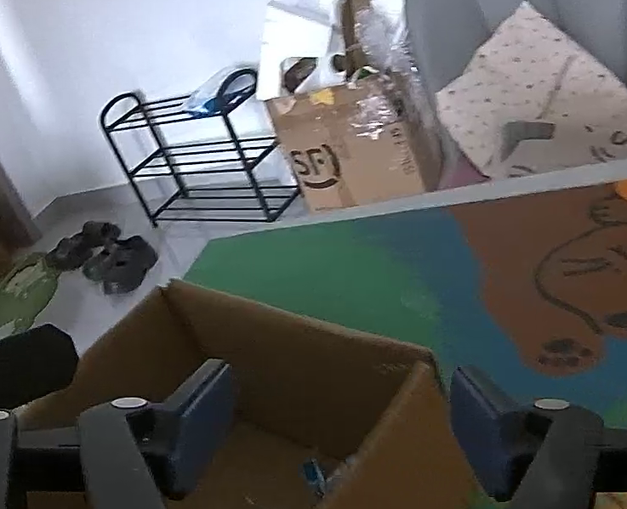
**Judging from the image, how far is the surface at [535, 189] from the surface at [90, 133]? Use centimeters. Just the number.**
240

**How long would a straight line from the surface at [48, 129] to the surface at [187, 41] be? Use centimeters. Just the number.**
89

**How far does the surface at [48, 129] lie from the point of view of this shot? Use centimeters. Just the number.**
259

**Where along the depth axis is the surface at [187, 41], counting from the camera? Use centimeters. Just the number.**
212

